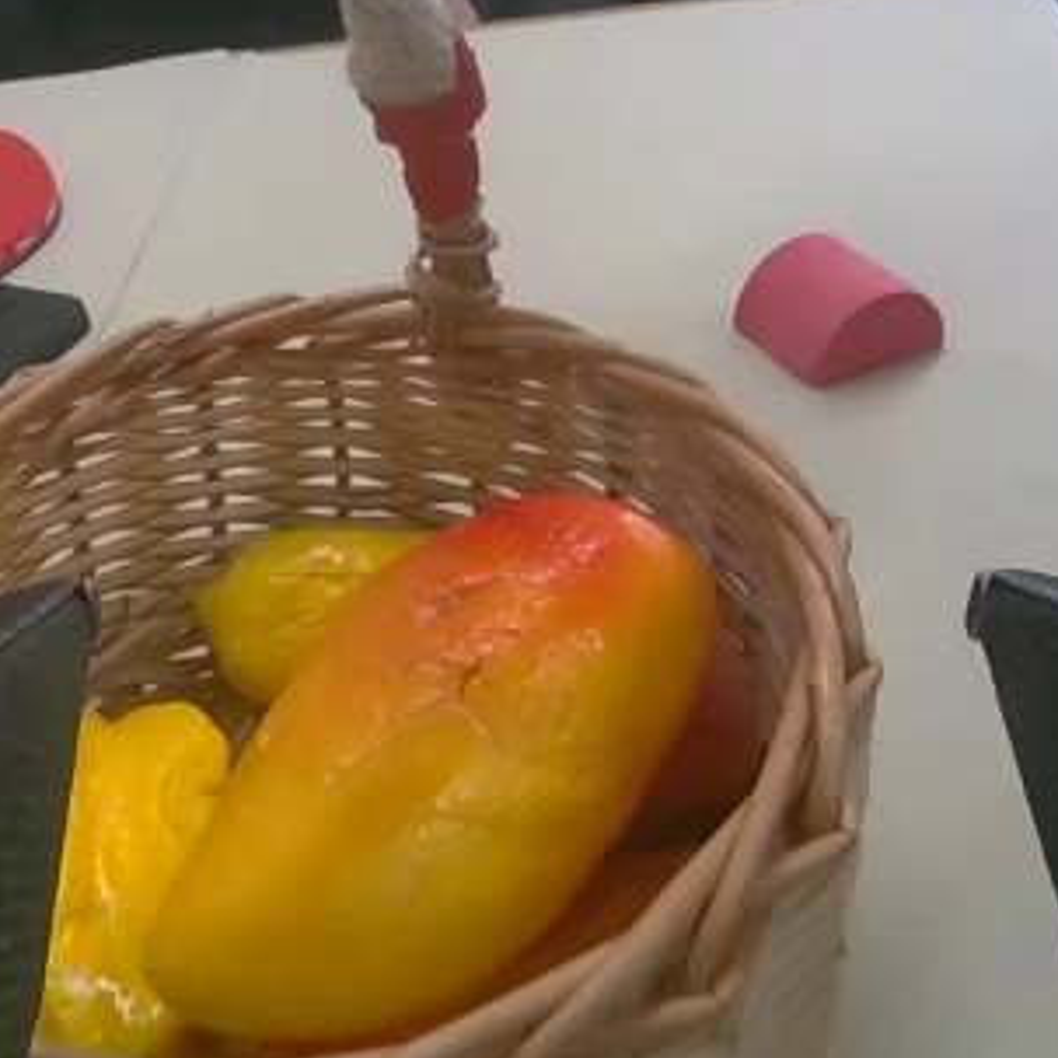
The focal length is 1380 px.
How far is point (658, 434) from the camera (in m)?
0.294
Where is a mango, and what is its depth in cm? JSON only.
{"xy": [434, 766], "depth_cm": 21.9}
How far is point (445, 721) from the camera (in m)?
0.224
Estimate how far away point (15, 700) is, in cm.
8.5
